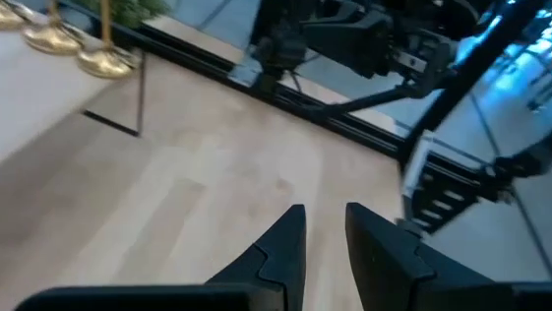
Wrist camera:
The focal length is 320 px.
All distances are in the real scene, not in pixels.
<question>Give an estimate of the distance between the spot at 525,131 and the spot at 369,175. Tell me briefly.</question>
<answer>Best guess: 395.0 cm.</answer>
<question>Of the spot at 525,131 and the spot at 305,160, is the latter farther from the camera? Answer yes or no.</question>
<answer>No</answer>
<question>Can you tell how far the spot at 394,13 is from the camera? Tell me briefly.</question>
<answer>The spot at 394,13 sits about 31.7 cm away.</answer>
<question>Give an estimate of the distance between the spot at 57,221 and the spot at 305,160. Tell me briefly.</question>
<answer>Around 41.5 cm, point to point.</answer>
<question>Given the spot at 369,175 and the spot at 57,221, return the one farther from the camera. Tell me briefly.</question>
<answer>I'd go with the spot at 369,175.</answer>
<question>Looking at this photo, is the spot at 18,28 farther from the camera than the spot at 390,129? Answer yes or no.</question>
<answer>No</answer>
